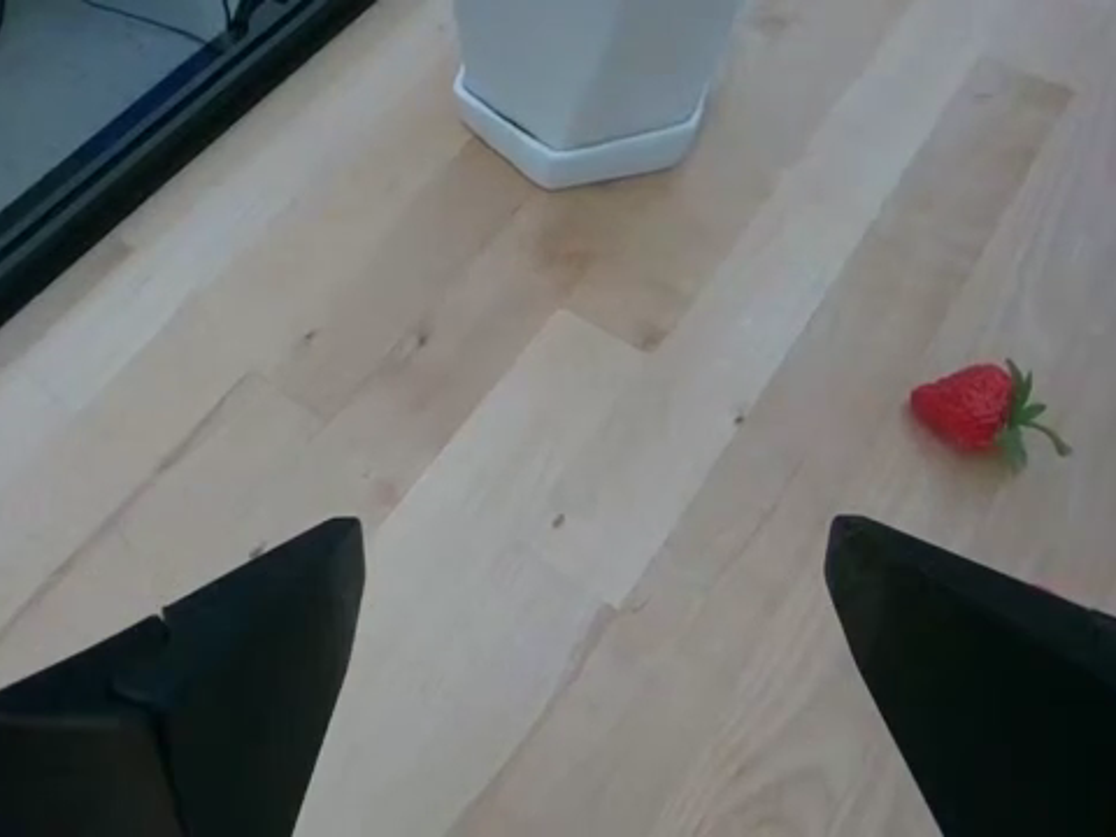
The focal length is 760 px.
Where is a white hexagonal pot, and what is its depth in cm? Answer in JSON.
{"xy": [587, 70], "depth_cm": 30.1}
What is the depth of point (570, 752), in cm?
25.7
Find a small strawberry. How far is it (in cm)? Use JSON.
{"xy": [975, 408], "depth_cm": 28.3}
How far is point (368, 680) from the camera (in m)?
0.270
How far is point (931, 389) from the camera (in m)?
0.298
